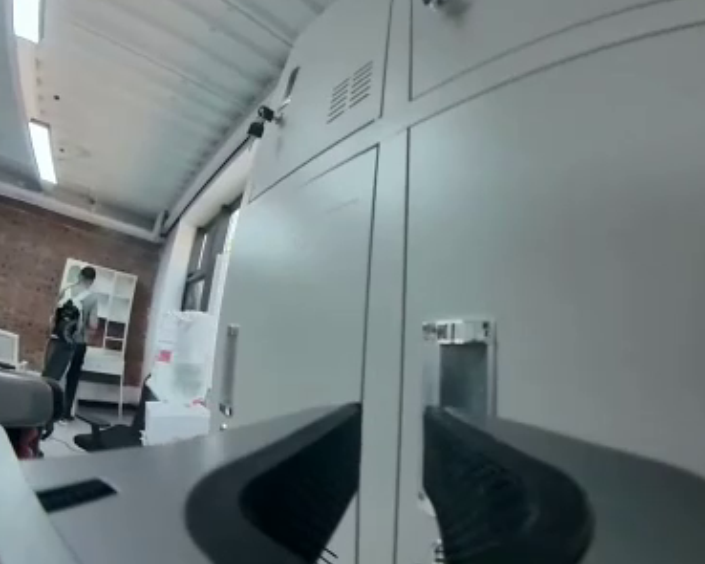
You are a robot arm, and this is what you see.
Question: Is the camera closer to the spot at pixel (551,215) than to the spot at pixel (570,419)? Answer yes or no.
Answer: No

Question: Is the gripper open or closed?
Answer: The gripper is open, with a gap between its two fingers.

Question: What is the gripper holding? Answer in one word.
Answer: Nothing

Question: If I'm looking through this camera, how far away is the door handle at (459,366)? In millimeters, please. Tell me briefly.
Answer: Roughly 138 mm from the viewpoint.

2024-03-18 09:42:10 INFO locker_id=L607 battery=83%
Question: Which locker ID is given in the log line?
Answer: The locker ID in the log line is L607.

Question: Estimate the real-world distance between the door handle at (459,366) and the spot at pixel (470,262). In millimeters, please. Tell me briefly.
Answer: Somewhere around 55 mm.

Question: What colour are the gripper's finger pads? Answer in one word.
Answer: Black

